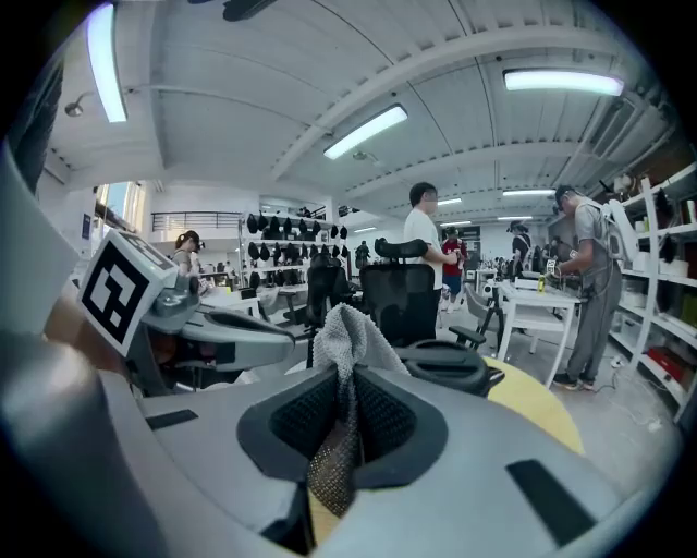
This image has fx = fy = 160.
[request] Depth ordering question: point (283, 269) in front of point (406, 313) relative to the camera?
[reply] No
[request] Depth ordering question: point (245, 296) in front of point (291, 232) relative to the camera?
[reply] Yes
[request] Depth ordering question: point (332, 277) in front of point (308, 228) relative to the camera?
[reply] Yes
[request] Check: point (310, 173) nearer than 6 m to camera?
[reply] Yes
